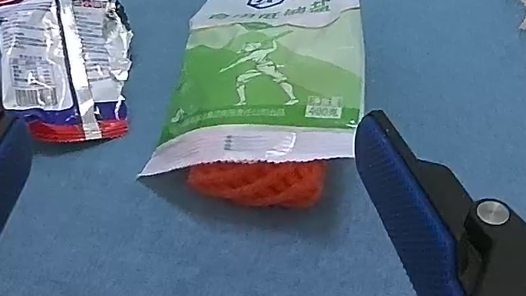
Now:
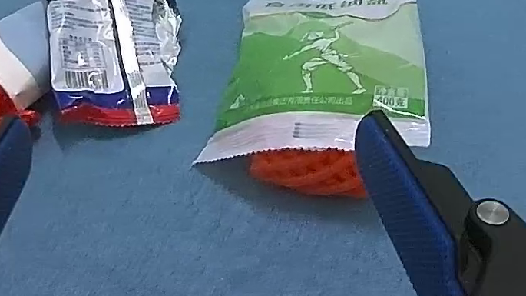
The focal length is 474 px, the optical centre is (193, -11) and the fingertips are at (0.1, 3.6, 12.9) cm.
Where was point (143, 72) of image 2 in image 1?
[93, 88]
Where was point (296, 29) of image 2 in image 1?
[234, 41]
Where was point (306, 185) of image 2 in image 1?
[243, 197]
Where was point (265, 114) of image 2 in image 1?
[200, 127]
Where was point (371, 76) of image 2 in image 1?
[305, 86]
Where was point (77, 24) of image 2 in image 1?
[28, 43]
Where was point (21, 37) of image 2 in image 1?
out of view
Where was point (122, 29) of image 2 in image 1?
[71, 47]
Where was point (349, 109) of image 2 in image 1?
[282, 121]
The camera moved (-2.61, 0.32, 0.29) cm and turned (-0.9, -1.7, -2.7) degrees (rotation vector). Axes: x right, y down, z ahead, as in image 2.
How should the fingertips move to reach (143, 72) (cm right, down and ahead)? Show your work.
In image 1: (93, 88)
Lens distortion: too large to triangulate
Estimated depth ≈ 27.8 cm
Right of the camera = (x - centre x) * depth / focal length = (143 - 193) * 27.8 / 474 = -2.9 cm
Down from the camera = (y - centre y) * depth / focal length = (72 - (-11)) * 27.8 / 474 = 4.9 cm
From the fingertips = (right, down, depth) - fingertips = (-2.9, 4.9, 27.8) - (0.1, 3.6, 12.9) = (-3.0, 1.3, 14.9) cm
Between the fingers? no
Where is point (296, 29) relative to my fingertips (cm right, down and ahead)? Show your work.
In image 1: (234, 41)
Lens distortion: small
Corrected for the turn = (234, 41) rotated by (0.9, 1.7, 2.7) degrees = (246, 36)
Disparity in x = 246 - 296 = -50 px
Pixels from centre = 246 - 193 = 53 px
Depth = (focal length * move right - pixels from centre * move ahead) / disparity = (474 * (-2.61) - 53 * 0.29) / (-50) = (-1237.14 - 15.37) / (-50) = -1252.51 / (-50) = 25.1 cm
Right of the camera = (x - centre x) * depth / focal length = (296 - 193) * 25.1 / 474 = 5.5 cm
Down from the camera = (y - centre y) * depth / focal length = (29 - (-11)) * 25.1 / 474 = 2.1 cm
From the fingertips = (right, down, depth) - fingertips = (5.5, 2.1, 25.1) - (0.1, 3.6, 12.9) = (5.4, -1.5, 12.2) cm
Between the fingers? no
